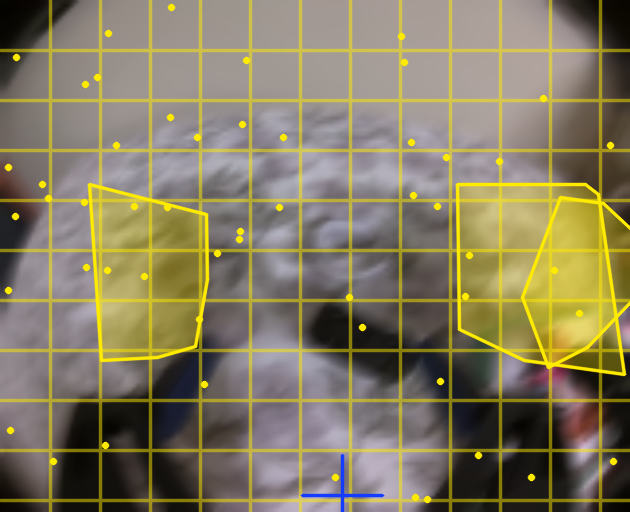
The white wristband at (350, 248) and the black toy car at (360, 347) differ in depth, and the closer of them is the black toy car.
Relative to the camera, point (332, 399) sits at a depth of fifteen centimetres.
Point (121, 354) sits sixteen centimetres from the camera.
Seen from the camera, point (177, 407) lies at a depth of seven centimetres.
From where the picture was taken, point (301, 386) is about sixteen centimetres away.
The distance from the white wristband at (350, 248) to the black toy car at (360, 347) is nine centimetres.
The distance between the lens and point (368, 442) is fourteen centimetres.
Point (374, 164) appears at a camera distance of twenty-five centimetres.
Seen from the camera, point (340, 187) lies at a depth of twenty-four centimetres.
